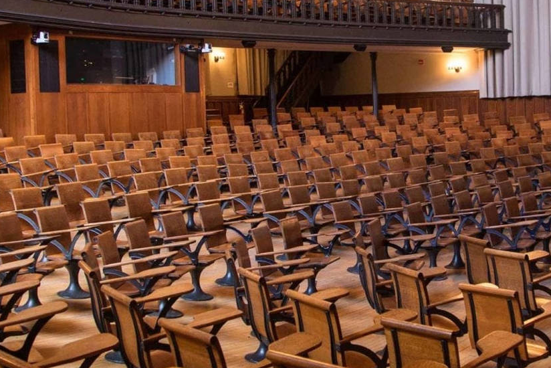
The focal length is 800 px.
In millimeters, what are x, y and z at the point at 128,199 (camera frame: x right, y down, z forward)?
(-1301, 129, 7448)

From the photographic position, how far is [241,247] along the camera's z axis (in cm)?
560

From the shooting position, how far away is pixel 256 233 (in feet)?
19.6

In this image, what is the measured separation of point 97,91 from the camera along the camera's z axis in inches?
559

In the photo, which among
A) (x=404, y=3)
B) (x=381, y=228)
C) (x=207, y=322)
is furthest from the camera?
(x=404, y=3)

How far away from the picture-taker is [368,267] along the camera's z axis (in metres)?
5.33

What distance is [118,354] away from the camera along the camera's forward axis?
5.28 metres

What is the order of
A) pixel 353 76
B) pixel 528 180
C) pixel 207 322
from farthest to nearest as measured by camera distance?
pixel 353 76
pixel 528 180
pixel 207 322

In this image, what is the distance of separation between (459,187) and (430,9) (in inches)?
427

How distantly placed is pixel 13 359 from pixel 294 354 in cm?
115

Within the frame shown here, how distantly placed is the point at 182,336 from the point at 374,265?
6.80 ft

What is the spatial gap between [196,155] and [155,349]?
763cm

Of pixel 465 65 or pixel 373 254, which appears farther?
pixel 465 65

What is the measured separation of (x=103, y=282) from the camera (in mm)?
5011

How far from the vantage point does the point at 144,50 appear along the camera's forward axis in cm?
1504

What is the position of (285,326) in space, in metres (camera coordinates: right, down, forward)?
(0.07, 0.83, 4.73)

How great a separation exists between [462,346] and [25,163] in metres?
6.27

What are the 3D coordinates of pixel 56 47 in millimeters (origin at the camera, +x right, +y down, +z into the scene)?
(-3554, -2257, 13595)

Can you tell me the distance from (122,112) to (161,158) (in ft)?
13.3

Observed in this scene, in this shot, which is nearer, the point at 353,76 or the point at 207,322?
the point at 207,322

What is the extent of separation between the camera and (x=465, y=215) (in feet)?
24.0

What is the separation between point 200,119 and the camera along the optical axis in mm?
15934

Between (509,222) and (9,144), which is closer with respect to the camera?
(509,222)
